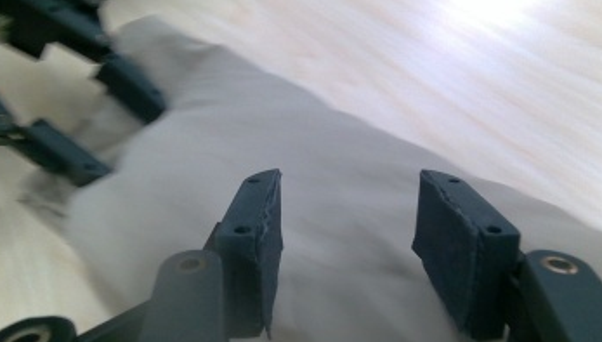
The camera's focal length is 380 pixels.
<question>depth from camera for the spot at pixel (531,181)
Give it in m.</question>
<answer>About 0.189 metres.</answer>
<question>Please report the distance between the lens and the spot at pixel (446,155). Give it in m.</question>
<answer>That's 0.202 metres.</answer>
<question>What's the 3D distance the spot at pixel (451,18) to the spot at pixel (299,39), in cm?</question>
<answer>I'd say 11.2 centimetres.</answer>
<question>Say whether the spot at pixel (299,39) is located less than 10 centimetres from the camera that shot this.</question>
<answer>Nope</answer>
